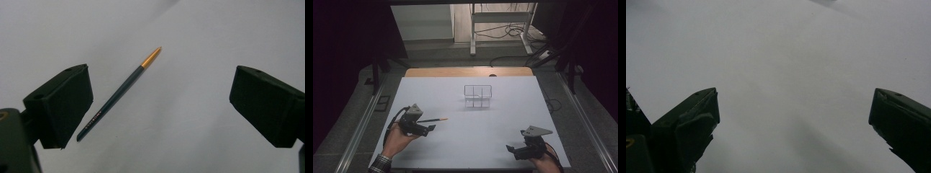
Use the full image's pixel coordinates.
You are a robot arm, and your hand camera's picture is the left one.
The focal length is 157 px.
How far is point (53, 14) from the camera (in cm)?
22.7
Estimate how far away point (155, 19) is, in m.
0.230
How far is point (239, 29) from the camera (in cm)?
22.8
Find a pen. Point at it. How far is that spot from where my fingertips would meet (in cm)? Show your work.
Where the fingertips would meet: pixel (159, 79), depth ≈ 10.8 cm
Pen: pixel (119, 94), depth ≈ 18.3 cm
Forward = object depth − fingertip depth = 18.3 − 10.8 = 7.5 cm
Right of the fingertips ≈ -4.4 cm
Down from the fingertips ≈ 1.4 cm
Straight-line distance = √(forward² + right² + down²) = √(7.5² + (-4.4)² + 1.4²) = 8.8 cm
